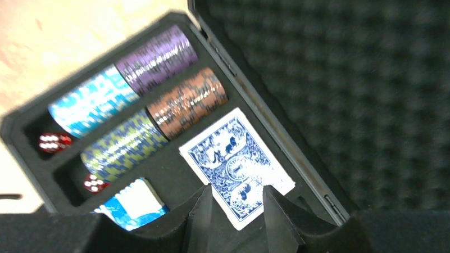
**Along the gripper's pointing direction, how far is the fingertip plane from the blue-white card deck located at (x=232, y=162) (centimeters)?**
6.2

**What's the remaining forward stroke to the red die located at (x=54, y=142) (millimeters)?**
78

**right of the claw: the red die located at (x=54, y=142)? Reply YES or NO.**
NO

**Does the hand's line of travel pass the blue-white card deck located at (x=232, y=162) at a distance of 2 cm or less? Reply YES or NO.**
NO

